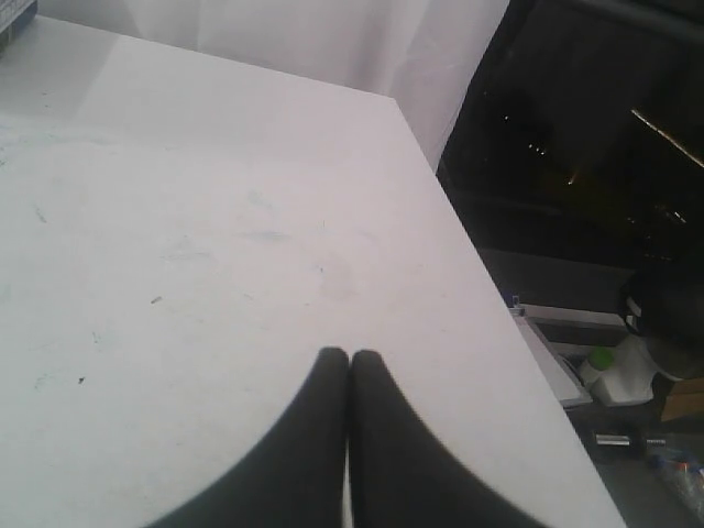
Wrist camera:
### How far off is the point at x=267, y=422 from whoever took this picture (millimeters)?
291 mm

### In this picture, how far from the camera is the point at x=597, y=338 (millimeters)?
1858 mm

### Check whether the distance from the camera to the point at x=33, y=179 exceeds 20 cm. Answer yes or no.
yes

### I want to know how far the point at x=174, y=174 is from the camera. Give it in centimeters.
44.9 cm

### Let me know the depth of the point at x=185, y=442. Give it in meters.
0.270 m

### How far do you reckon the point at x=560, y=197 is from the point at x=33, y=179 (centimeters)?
225.5 cm

